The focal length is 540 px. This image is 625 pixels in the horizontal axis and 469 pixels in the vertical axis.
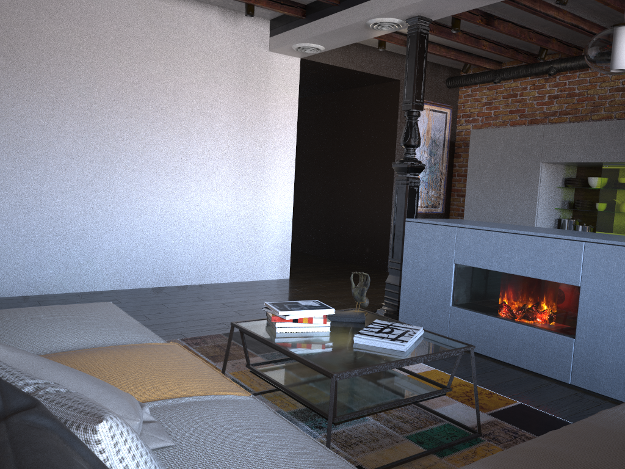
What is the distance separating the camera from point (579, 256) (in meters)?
2.99

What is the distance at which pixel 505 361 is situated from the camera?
3376mm

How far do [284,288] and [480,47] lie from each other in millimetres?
3294

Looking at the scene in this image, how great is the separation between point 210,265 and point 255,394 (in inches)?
119

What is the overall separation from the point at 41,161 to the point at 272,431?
3932 mm

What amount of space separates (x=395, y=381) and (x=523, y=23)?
4.29 meters

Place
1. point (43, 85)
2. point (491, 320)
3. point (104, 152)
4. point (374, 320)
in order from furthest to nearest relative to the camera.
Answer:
1. point (104, 152)
2. point (43, 85)
3. point (491, 320)
4. point (374, 320)

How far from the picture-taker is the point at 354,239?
24.6ft

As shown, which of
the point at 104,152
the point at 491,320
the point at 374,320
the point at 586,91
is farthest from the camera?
the point at 586,91

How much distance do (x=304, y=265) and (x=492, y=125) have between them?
9.92ft

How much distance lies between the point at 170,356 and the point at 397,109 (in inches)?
215

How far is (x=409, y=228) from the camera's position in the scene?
4.04 meters

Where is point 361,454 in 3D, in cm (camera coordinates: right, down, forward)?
(19, 85, 212)

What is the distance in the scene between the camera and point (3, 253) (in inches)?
174

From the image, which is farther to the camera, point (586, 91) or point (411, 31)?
point (586, 91)

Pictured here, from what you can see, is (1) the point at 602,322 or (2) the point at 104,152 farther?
(2) the point at 104,152

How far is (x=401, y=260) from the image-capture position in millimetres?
4352

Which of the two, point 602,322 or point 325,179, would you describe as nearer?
point 602,322

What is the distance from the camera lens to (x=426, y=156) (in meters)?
7.08

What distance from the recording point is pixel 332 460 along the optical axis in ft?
4.37

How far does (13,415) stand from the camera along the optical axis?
0.67 metres

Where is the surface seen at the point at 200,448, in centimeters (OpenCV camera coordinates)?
(-26, 48, 125)

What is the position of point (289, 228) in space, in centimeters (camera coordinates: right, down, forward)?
(-25, -10, 602)
